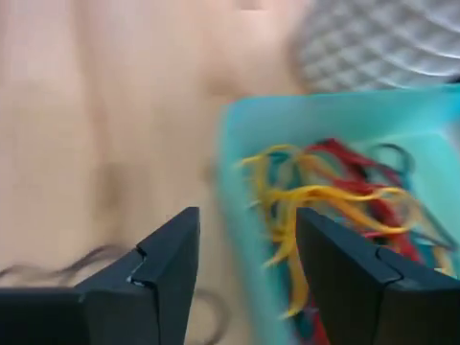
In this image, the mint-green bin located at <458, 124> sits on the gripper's right.
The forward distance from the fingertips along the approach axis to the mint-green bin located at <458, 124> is 18.7 cm.
